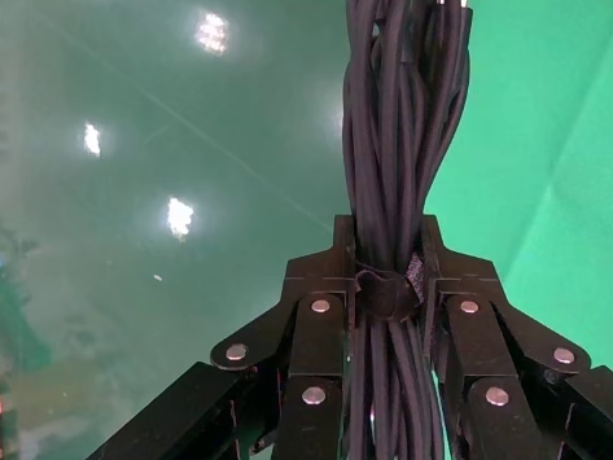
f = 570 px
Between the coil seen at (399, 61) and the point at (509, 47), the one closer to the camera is the coil seen at (399, 61).
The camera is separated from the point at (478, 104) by 39 centimeters.
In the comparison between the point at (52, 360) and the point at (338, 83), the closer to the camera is the point at (338, 83).
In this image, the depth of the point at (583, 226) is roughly 36 centimeters.
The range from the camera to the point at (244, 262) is 61 centimeters.
